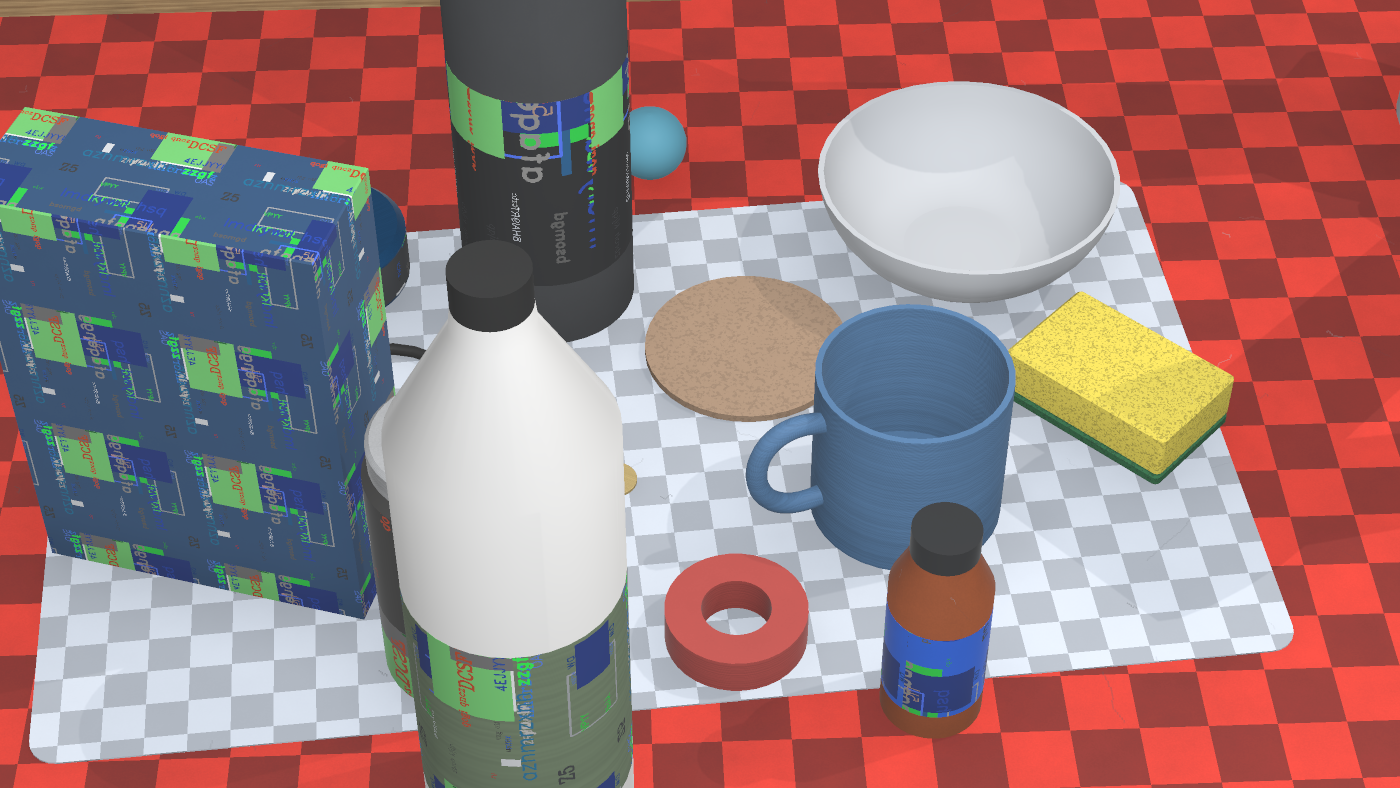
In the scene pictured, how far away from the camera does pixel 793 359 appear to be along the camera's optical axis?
127.9 cm

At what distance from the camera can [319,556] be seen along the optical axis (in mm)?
1138

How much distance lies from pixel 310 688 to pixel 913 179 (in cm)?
44.8

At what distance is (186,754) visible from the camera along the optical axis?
1109 millimetres

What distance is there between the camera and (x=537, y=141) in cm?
120.1

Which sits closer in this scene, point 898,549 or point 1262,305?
point 898,549

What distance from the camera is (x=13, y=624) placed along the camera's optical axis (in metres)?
1.162

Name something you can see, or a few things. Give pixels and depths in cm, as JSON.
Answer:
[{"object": "ball", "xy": [655, 142], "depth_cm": 135.9}]

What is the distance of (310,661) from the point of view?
1145mm

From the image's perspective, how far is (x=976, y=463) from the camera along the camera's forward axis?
3.754 ft

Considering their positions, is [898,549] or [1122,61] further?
[1122,61]

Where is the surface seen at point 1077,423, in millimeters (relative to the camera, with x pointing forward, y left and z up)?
(1237, -184, -14)

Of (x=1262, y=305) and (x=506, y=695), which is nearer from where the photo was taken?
(x=506, y=695)

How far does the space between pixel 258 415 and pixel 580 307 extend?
0.243 m

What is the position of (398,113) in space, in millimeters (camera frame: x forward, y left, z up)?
(1429, 170, 158)

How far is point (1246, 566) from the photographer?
46.67 inches

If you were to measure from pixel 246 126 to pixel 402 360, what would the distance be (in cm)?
21.7

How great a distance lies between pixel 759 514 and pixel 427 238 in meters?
0.265
